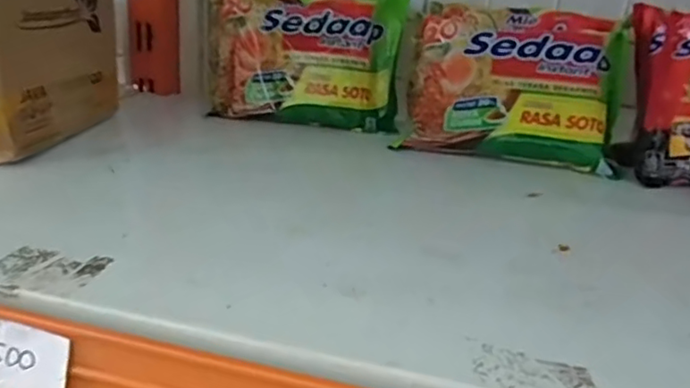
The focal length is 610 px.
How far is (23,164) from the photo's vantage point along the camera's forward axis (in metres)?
0.359

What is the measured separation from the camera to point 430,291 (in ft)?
0.832

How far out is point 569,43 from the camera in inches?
16.61

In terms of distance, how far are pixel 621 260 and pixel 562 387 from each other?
0.118 metres

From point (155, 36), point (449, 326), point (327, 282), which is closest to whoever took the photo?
point (449, 326)

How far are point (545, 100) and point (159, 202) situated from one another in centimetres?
25.8

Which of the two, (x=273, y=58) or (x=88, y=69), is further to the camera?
(x=273, y=58)

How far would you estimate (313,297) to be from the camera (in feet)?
0.797

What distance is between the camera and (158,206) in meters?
0.312

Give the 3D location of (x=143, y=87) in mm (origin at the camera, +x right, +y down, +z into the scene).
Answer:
(-187, -99, 554)

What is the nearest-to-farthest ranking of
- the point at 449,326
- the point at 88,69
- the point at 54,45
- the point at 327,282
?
the point at 449,326 → the point at 327,282 → the point at 54,45 → the point at 88,69

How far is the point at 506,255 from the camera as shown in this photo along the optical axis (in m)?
0.295

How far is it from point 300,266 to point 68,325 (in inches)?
3.81

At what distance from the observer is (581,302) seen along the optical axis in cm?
25.8

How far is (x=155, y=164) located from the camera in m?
0.370

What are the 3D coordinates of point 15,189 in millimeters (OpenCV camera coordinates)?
(-178, -3, 317)

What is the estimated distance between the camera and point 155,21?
53.6cm

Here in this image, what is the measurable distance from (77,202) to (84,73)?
14.3 centimetres

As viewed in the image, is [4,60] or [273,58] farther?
[273,58]

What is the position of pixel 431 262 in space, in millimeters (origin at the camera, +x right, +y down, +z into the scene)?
(39, 31, 281)

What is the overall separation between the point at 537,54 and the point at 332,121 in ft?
0.508

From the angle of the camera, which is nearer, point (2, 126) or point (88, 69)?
point (2, 126)

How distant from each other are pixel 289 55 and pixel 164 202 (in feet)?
0.647
